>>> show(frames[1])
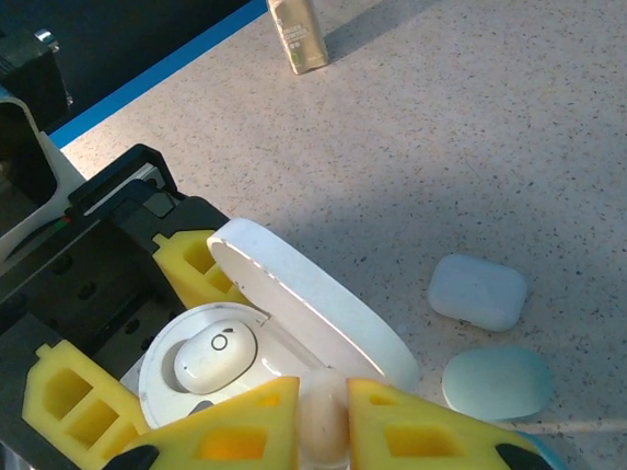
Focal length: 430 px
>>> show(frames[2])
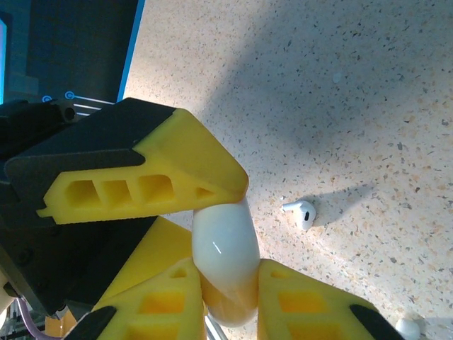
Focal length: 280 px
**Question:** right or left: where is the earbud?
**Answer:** right

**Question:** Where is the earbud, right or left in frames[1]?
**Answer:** left

